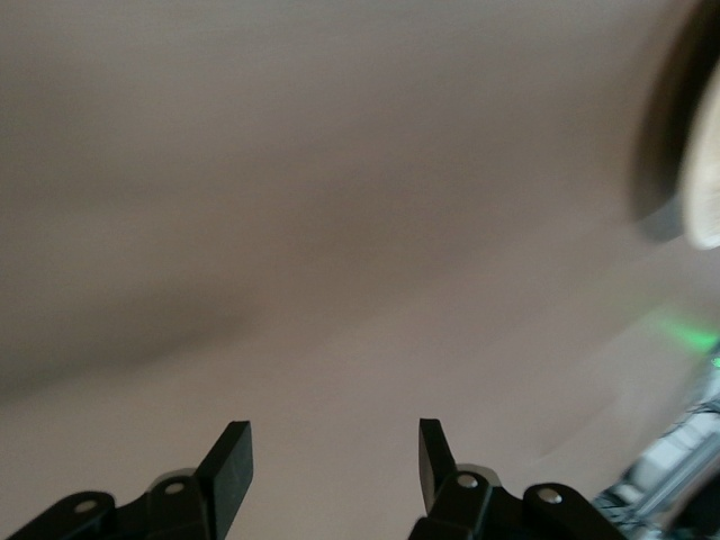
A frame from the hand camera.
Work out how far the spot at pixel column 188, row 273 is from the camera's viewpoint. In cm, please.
Roughly 22.2 cm from the viewpoint.
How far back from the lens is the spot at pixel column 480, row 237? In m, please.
The spot at pixel column 480, row 237 sits about 0.332 m away.
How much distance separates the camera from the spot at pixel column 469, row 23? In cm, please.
It's about 24.8 cm away.
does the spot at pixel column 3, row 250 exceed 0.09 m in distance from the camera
Yes.
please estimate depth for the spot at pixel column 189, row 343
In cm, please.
Somewhere near 23.9 cm.
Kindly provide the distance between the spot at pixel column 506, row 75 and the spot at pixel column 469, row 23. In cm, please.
Looks like 4.7 cm.
